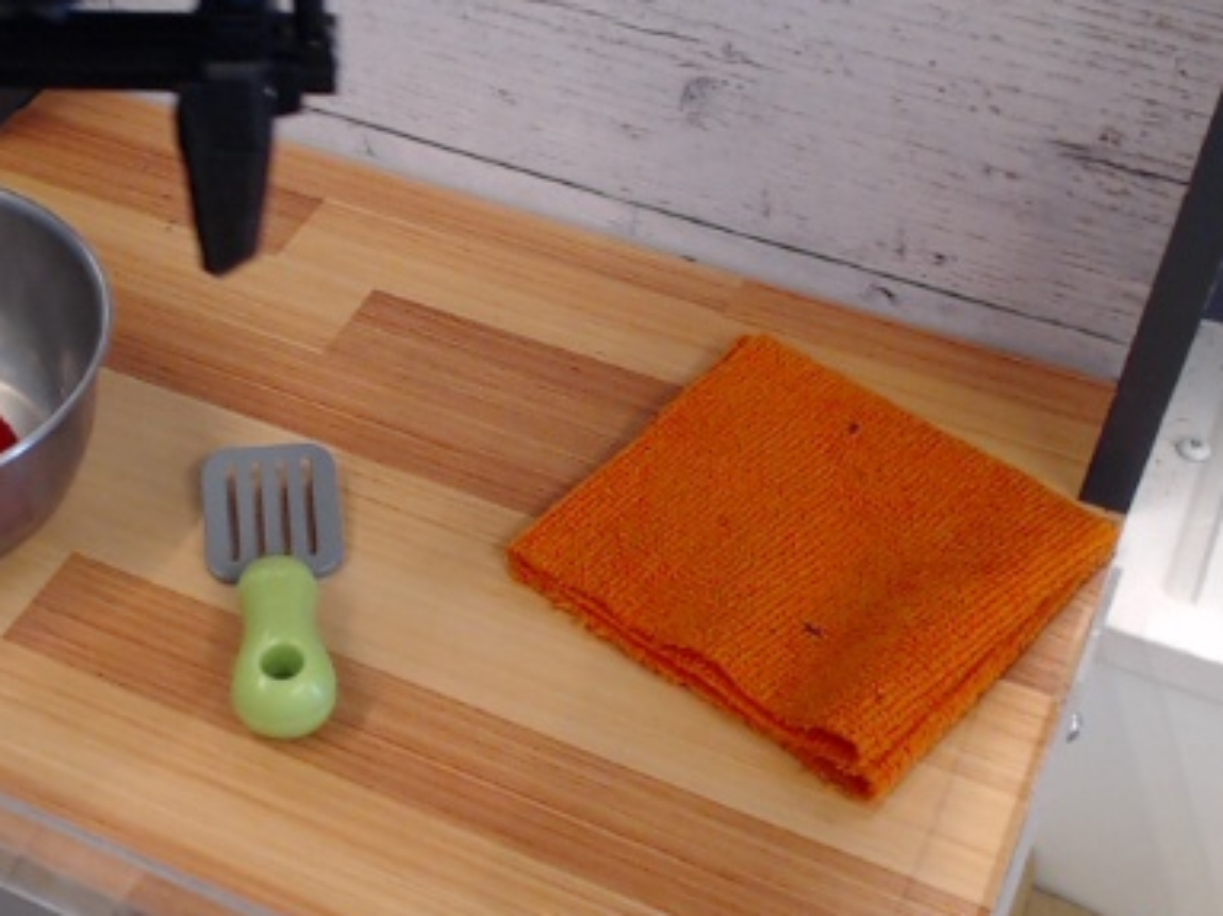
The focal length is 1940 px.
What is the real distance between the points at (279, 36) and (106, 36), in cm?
3.0
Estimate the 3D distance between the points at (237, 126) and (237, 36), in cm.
1.5
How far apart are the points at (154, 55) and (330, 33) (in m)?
0.031
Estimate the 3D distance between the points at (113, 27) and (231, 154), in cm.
3.0
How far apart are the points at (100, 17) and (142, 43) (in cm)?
1.1
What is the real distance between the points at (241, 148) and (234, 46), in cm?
1.9
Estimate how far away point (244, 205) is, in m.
0.349
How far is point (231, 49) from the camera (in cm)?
32.7
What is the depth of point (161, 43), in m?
0.335
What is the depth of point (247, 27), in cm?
32.9
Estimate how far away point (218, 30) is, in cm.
32.9
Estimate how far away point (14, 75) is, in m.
0.341
